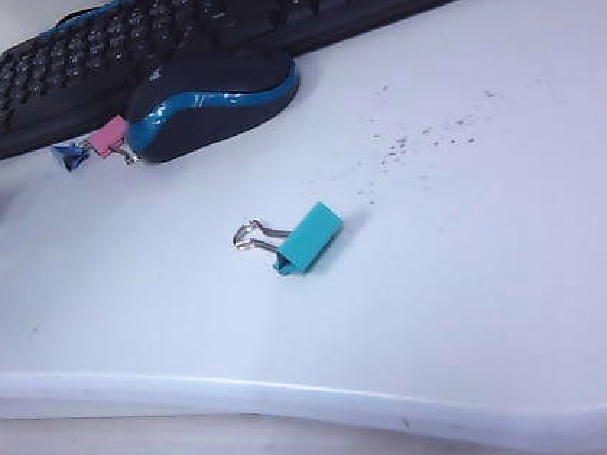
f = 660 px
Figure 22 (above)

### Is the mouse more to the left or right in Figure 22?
left

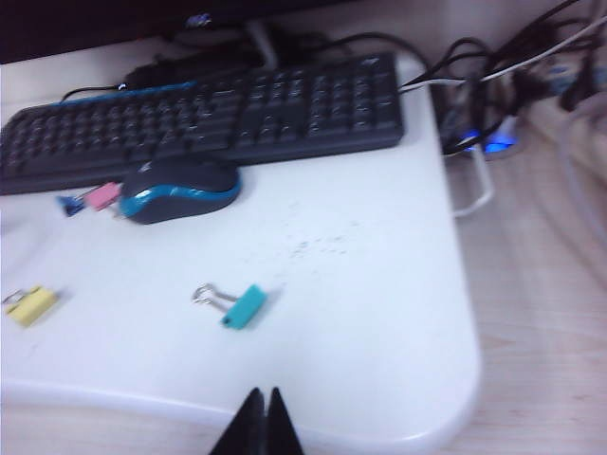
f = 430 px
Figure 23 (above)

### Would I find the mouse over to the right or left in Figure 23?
left

